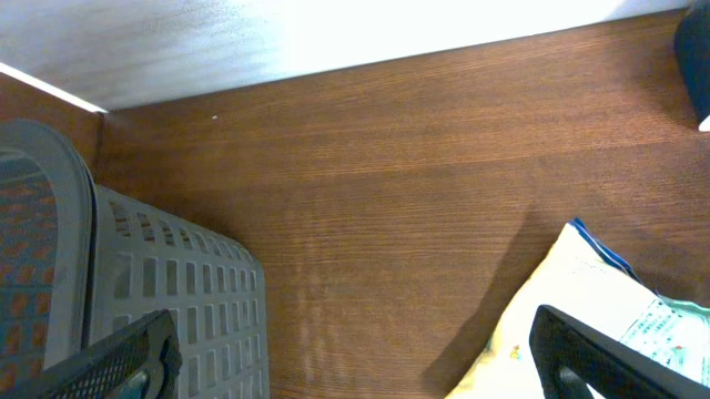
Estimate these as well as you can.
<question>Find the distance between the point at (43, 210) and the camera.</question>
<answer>326 mm.</answer>
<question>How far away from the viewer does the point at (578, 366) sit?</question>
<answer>73 mm.</answer>
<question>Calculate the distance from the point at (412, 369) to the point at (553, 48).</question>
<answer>401 mm.</answer>
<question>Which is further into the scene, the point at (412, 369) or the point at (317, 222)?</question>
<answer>The point at (317, 222).</answer>
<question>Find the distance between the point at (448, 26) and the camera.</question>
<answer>417 mm.</answer>
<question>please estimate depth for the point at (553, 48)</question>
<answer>419 mm.</answer>
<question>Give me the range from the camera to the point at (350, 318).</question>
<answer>415 mm.</answer>
